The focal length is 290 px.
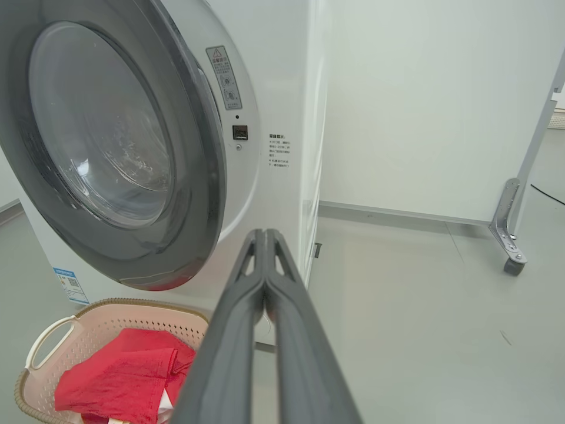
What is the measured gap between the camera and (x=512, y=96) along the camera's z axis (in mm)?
767

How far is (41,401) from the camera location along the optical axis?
0.383m

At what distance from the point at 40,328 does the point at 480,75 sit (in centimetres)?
122.5

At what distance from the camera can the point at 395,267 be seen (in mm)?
858

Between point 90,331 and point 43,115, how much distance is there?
0.387m

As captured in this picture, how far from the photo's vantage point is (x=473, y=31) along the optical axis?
71.6cm

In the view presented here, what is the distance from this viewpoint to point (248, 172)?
16.39 inches

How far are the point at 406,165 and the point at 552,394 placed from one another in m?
0.615

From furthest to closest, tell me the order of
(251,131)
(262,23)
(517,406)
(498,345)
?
(498,345) > (517,406) > (251,131) > (262,23)

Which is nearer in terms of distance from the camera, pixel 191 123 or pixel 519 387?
pixel 191 123

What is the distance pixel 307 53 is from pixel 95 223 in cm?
41.8

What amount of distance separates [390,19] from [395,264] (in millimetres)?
647

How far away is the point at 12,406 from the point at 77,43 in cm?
63.2

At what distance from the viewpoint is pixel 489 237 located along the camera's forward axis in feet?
3.276

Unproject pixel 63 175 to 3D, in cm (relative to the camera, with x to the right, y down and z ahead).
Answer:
(-37.9, -6.4, 46.3)

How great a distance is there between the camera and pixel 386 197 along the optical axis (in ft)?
3.258

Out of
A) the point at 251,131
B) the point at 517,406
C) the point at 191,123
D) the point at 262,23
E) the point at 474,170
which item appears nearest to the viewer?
the point at 191,123

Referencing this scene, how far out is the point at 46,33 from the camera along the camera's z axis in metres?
0.348

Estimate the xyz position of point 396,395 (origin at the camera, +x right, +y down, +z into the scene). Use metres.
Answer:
(0.204, 0.330, 0.541)

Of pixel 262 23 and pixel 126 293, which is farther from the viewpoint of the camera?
pixel 126 293

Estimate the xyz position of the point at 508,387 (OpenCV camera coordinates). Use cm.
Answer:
(41.8, 32.6, 56.4)

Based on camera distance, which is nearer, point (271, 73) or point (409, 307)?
point (271, 73)

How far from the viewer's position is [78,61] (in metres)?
0.387
